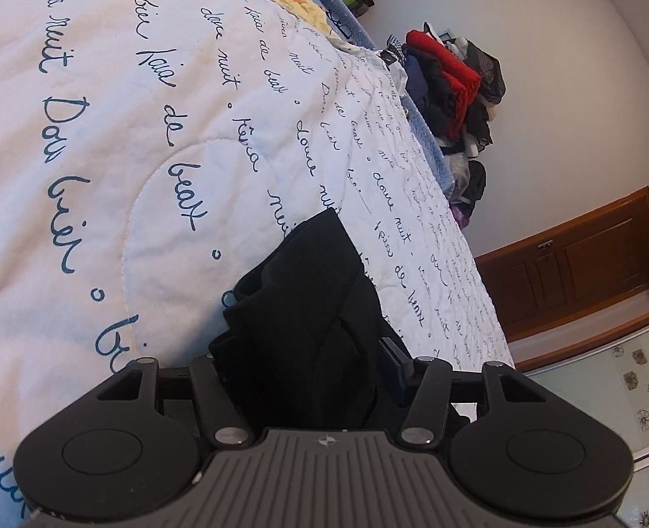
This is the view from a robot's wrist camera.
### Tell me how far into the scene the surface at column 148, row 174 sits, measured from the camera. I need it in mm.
123mm

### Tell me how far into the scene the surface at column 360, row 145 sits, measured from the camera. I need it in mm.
350mm

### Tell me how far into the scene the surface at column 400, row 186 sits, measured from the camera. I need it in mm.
403mm

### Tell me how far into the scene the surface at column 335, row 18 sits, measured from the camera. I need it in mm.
840mm

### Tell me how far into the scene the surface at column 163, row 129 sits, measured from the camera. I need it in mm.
132mm

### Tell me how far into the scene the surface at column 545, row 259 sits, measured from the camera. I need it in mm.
2051mm

